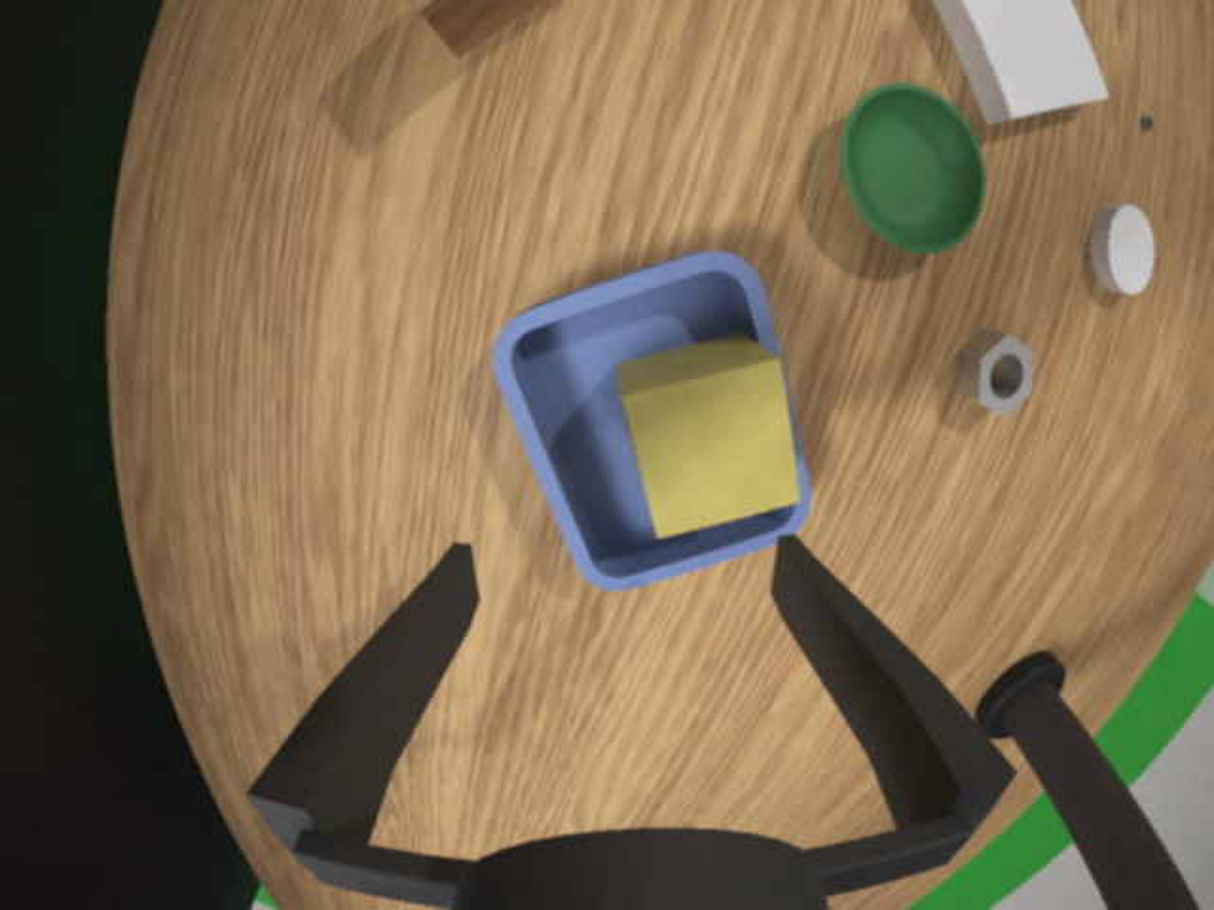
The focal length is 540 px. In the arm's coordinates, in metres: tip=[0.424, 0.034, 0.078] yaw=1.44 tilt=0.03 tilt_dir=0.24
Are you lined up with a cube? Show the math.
Cube: pixel (710, 433)
Spot straight below the gripper: (618, 468)
Error right in the image ≈ 0.031 m
Error up in the image ≈ 0.037 m
Image right, in the arm's axes = (cos(yaw), sin(yaw)) = (cos(1.44), sin(1.44)) = (0.130, 0.991)
Image up, in the arm's axes = (-sin(yaw), cos(yaw)) = (-0.991, 0.130)
Move = error right · image right + error up · image up = 0.031 · (0.130, 0.991) + 0.037 · (-0.991, 0.130) = (-0.033, 0.036) m
Target = tip + move = (0.424, 0.034) + (-0.033, 0.036) = (0.391, 0.070) m
Distance to move = √((-0.033)² + 0.036²) = 0.049 m
Lined up (within 0.02 m)? 0.049 ≥ 0.02, so no
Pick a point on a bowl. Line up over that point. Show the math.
Bowl: pixel (913, 167)
Spot straight below the gripper: (618, 468)
Error right in the image ≈ 0.142 m
Error up in the image ≈ 0.149 m
Image right, in the arm's axes = (cos(yaw), sin(yaw)) = (cos(1.44), sin(1.44)) = (0.130, 0.991)
Image up, in the arm's axes = (-sin(yaw), cos(yaw)) = (-0.991, 0.130)
Move = error right · image right + error up · image up = 0.142 · (0.130, 0.991) + 0.149 · (-0.991, 0.130) = (-0.129, 0.160) m
Target = tip + move = (0.424, 0.034) + (-0.129, 0.160) = (0.295, 0.194) m
Distance to move = √((-0.129)² + 0.160²) = 0.206 m
Already lined up (within 0.02 m)? 0.206 ≥ 0.02, so no
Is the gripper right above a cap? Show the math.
Cap: pixel (1122, 249)
Spot straight below the gripper: (618, 468)
Error right in the image ≈ 0.296 m
Error up in the image ≈ 0.132 m
Image right, in the arm's axes = (cos(yaw), sin(yaw)) = (cos(1.44), sin(1.44)) = (0.130, 0.991)
Image up, in the arm's axes = (-sin(yaw), cos(yaw)) = (-0.991, 0.130)
Move = error right · image right + error up · image up = 0.296 · (0.130, 0.991) + 0.132 · (-0.991, 0.130) = (-0.092, 0.310) m
Target = tip + move = (0.424, 0.034) + (-0.092, 0.310) = (0.332, 0.344) m
Distance to move = √((-0.092)² + 0.310²) = 0.323 m
Lined up (within 0.02 m)? 0.323 ≥ 0.02, so no
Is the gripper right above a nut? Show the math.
Nut: pixel (1008, 376)
Spot straight below the gripper: (618, 468)
Error right in the image ≈ 0.212 m
Error up in the image ≈ 0.048 m
Image right, in the arm's axes = (cos(yaw), sin(yaw)) = (cos(1.44), sin(1.44)) = (0.130, 0.991)
Image up, in the arm's axes = (-sin(yaw), cos(yaw)) = (-0.991, 0.130)
Move = error right · image right + error up · image up = 0.212 · (0.130, 0.991) + 0.048 · (-0.991, 0.130) = (-0.020, 0.216) m
Target = tip + move = (0.424, 0.034) + (-0.020, 0.216) = (0.404, 0.250) m
Distance to move = √((-0.020)² + 0.216²) = 0.217 m
Lined up (within 0.02 m)? 0.217 ≥ 0.02, so no
